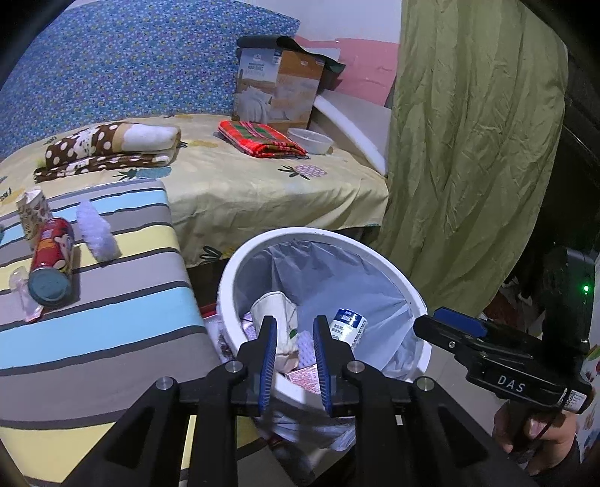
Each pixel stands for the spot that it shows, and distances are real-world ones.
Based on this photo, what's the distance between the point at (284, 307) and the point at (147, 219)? 205 mm
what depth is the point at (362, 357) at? 292 mm
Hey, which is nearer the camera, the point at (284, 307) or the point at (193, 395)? the point at (193, 395)
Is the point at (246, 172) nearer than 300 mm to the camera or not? no
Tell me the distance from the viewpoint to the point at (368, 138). 950 mm
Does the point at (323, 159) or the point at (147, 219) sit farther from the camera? the point at (323, 159)
